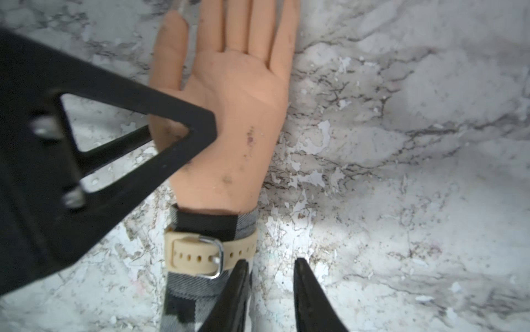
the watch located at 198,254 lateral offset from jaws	3.7 centimetres left
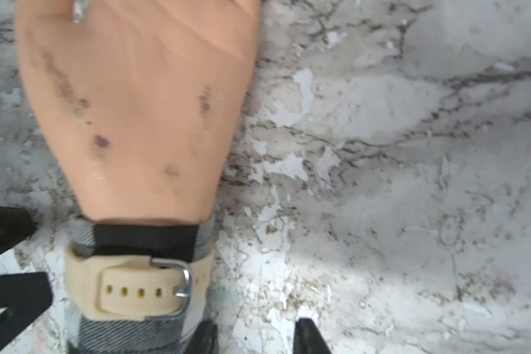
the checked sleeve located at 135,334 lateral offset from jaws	4.1 centimetres left
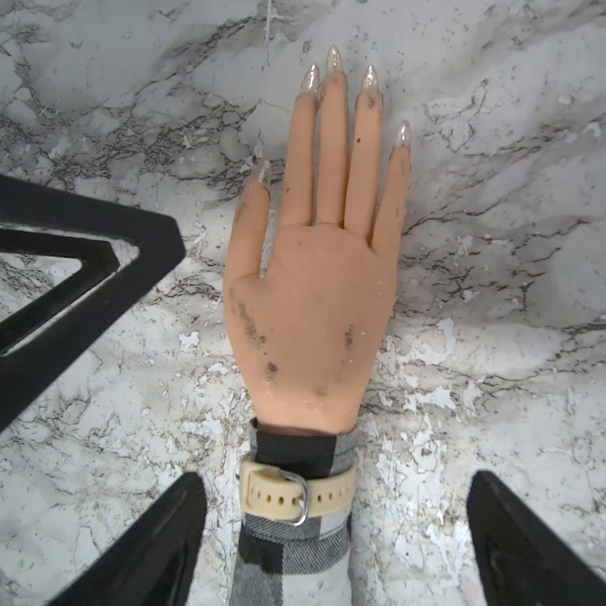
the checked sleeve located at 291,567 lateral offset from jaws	1.6 centimetres left
